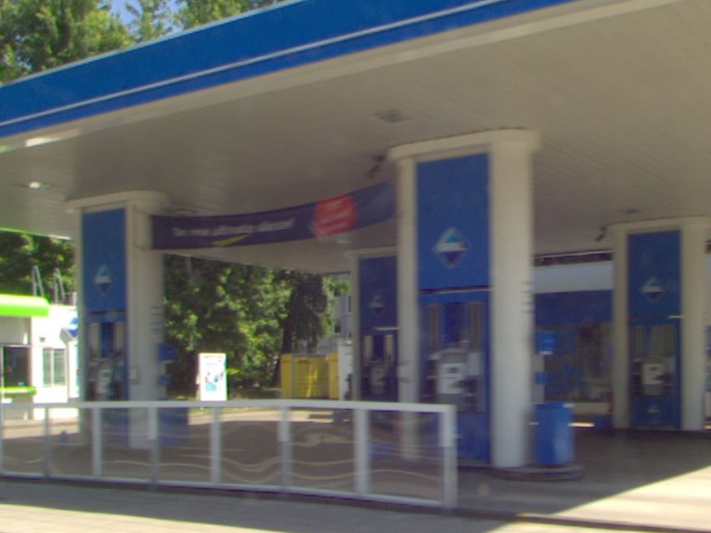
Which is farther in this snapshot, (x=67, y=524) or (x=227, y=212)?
(x=227, y=212)

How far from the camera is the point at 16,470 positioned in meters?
15.5

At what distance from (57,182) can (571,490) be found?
10442 mm

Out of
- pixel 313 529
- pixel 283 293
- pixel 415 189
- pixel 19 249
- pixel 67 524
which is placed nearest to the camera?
pixel 313 529

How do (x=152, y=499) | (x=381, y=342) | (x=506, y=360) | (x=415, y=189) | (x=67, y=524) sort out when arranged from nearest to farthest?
(x=67, y=524), (x=152, y=499), (x=506, y=360), (x=415, y=189), (x=381, y=342)

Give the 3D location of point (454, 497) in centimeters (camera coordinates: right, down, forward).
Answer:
(120, 267, 1107)

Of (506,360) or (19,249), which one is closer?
(506,360)

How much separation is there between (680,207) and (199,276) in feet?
82.3

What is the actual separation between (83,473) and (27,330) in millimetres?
19134

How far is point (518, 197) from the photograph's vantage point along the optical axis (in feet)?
43.8

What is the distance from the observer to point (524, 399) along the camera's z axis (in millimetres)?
13064

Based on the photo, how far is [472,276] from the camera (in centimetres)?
1352

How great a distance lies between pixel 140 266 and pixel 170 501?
754cm

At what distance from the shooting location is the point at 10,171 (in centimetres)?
1611

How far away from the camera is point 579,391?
27614 mm

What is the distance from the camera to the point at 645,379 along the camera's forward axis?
20773 mm

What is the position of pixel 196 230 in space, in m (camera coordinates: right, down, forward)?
(-2.80, -0.58, 17.18)

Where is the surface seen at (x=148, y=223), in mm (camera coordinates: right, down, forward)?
(-3794, -733, 17858)

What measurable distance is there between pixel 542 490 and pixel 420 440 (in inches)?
105

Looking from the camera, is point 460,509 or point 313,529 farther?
point 460,509

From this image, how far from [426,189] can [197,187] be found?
202 inches

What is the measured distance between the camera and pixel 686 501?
34.7ft

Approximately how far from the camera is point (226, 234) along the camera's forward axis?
16.9m
